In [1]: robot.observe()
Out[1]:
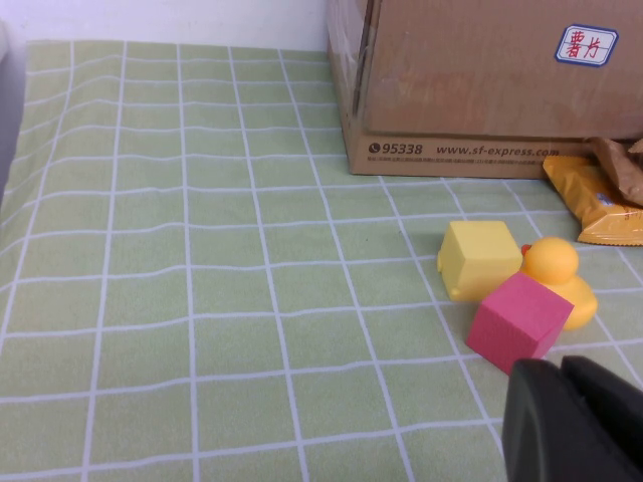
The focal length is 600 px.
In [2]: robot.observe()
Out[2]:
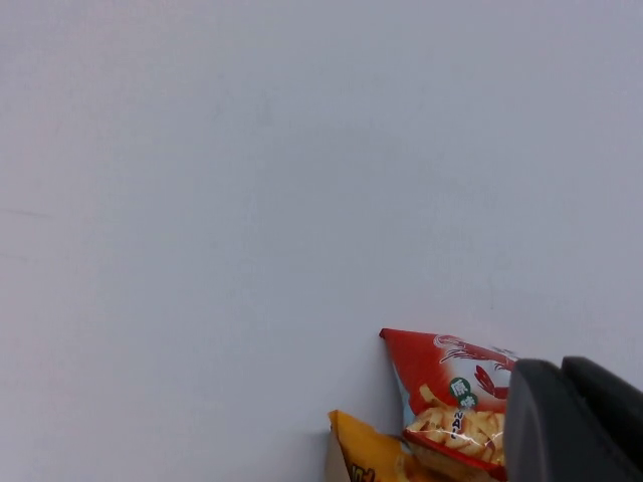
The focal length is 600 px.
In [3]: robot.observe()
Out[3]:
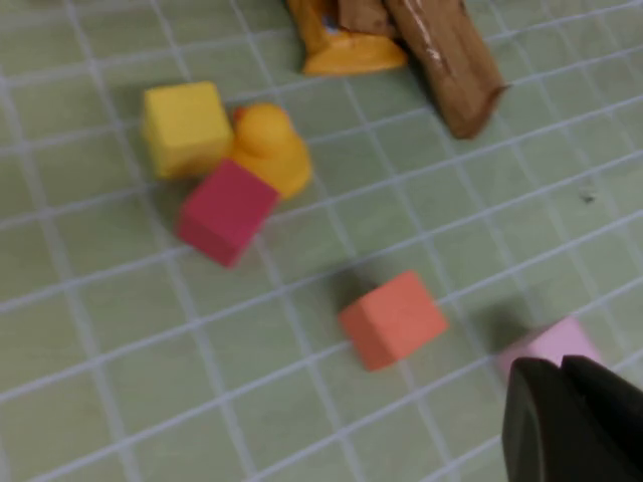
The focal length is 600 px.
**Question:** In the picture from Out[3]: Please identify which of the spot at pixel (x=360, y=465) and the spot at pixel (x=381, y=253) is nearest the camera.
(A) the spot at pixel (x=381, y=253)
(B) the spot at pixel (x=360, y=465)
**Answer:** (B) the spot at pixel (x=360, y=465)

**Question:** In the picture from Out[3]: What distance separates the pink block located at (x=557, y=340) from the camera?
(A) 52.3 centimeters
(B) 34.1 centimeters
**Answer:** (B) 34.1 centimeters

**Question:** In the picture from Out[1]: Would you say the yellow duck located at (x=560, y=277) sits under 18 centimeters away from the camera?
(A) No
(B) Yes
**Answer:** (A) No

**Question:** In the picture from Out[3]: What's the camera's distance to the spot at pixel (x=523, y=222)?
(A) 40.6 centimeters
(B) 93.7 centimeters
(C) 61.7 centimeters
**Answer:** (A) 40.6 centimeters

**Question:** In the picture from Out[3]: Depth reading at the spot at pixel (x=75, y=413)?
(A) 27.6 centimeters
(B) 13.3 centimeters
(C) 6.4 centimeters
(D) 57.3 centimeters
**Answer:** (A) 27.6 centimeters

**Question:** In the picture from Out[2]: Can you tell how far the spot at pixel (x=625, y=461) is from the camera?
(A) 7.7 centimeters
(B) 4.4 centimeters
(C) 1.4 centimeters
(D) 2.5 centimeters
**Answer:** (A) 7.7 centimeters

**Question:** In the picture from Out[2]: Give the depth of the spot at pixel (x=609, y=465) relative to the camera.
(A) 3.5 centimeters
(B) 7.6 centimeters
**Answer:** (B) 7.6 centimeters

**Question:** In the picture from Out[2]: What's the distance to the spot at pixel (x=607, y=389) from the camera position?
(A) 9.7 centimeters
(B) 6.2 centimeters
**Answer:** (A) 9.7 centimeters

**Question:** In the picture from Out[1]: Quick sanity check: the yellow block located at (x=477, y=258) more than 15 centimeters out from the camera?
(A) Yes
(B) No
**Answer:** (A) Yes

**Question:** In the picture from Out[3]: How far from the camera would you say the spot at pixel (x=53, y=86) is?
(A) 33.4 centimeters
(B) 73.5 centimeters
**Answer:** (A) 33.4 centimeters

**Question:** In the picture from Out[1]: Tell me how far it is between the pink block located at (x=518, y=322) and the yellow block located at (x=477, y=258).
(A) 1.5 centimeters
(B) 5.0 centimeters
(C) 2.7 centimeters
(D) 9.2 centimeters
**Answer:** (B) 5.0 centimeters

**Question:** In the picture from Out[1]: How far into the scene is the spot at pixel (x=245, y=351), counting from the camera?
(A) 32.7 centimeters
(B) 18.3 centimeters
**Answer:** (A) 32.7 centimeters

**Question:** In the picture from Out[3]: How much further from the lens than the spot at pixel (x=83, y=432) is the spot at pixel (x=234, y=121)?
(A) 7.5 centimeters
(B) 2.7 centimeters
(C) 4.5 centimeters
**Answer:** (A) 7.5 centimeters

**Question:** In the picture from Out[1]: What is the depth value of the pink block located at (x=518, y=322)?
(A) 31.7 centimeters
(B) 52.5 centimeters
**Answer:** (A) 31.7 centimeters

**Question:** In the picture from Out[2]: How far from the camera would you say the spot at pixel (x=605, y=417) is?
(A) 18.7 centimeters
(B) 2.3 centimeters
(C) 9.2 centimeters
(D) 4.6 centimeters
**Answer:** (C) 9.2 centimeters

